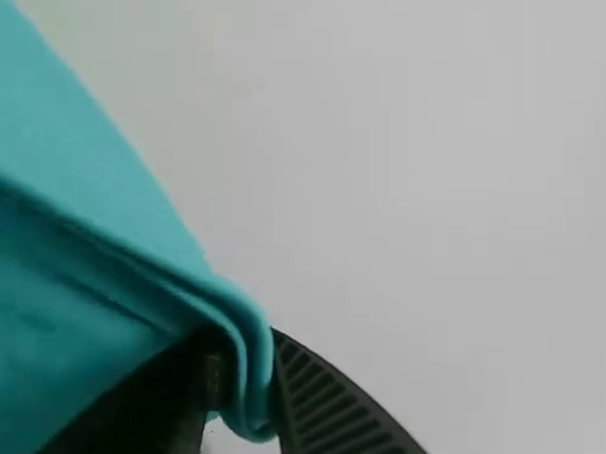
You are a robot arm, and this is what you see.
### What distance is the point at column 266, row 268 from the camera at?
Depth: 14.5 inches.

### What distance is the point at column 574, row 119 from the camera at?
Depth: 13.2 inches.

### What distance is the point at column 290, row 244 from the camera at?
Depth: 14.4 inches.

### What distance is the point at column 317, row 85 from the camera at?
Depth: 12.9 inches.

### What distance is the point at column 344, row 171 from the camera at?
Depth: 13.8 inches.

